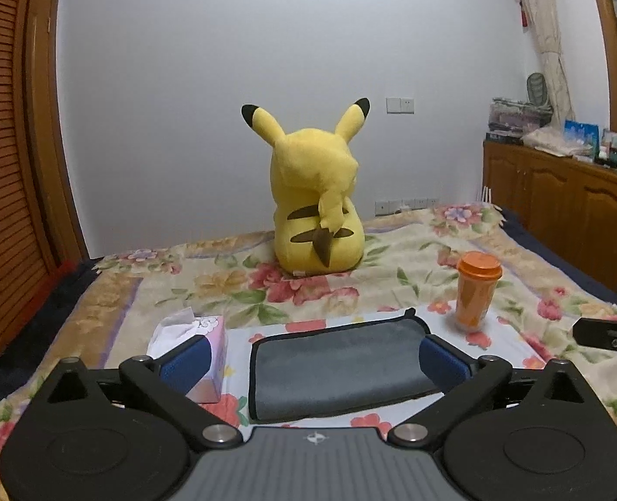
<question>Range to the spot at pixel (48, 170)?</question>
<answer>approx. 133.1cm</answer>
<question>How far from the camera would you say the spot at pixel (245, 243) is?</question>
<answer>approx. 104.7cm</answer>
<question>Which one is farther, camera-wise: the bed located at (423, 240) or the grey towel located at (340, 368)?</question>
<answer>the bed</answer>
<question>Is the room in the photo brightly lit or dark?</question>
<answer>The room is brightly lit.</answer>
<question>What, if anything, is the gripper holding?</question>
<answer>The gripper isn't holding anything.</answer>
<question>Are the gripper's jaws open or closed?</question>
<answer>The gripper's jaws are open, with a wide gap between them.</answer>
